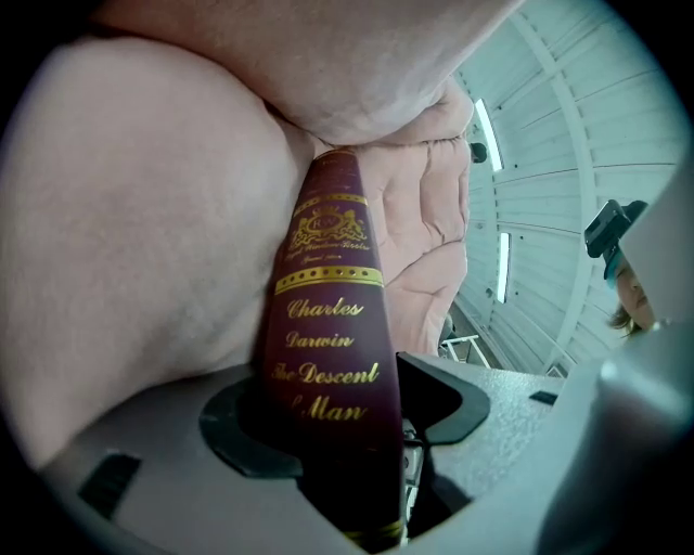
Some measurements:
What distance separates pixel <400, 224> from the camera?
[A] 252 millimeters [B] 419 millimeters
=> B
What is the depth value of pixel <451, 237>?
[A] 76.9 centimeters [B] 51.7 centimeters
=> B
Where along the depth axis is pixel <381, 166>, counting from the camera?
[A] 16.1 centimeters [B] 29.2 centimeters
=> B
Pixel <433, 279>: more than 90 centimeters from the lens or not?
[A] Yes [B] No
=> B
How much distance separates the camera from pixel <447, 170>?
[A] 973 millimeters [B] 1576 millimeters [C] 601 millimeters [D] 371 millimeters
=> D
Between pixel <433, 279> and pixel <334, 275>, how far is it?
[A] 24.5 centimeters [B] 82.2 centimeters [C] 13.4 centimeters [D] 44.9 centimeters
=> D
